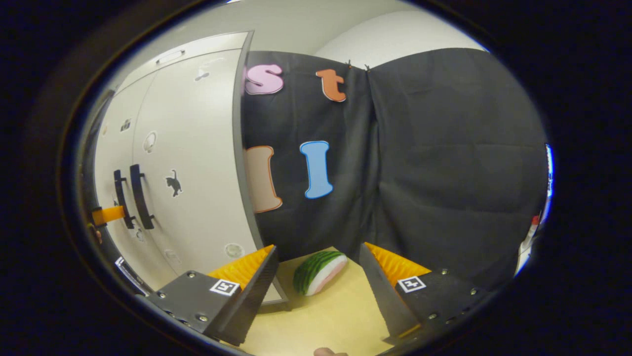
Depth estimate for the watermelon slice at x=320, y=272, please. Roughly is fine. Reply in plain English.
The camera is separated from the watermelon slice at x=320, y=272 by 44 cm.
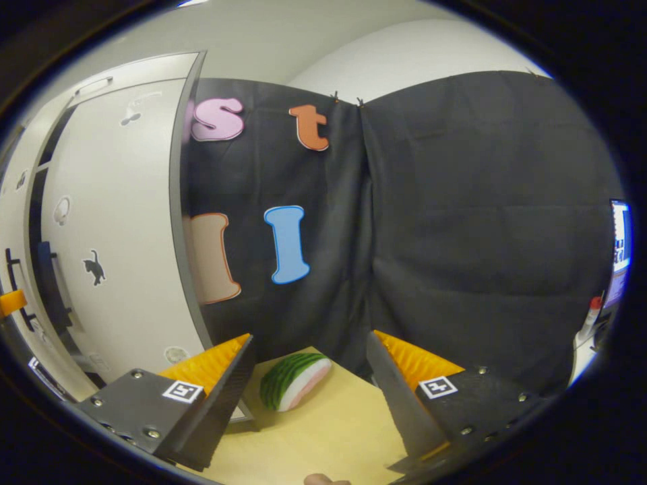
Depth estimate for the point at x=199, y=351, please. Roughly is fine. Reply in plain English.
The camera is separated from the point at x=199, y=351 by 24 cm.
